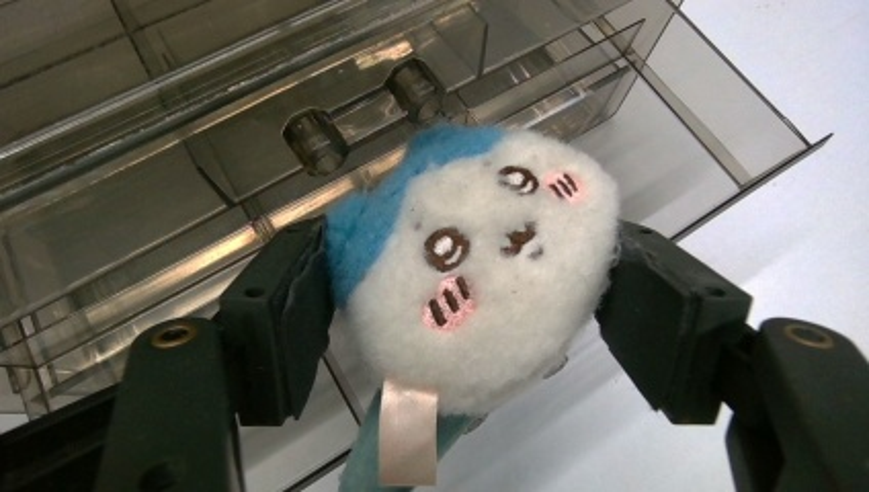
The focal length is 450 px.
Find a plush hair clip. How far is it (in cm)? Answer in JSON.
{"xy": [472, 247], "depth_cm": 7.3}
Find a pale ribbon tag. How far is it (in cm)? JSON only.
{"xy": [408, 404], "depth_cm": 7.2}
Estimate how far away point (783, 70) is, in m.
0.21
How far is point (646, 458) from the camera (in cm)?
15.1
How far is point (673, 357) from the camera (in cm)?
7.2
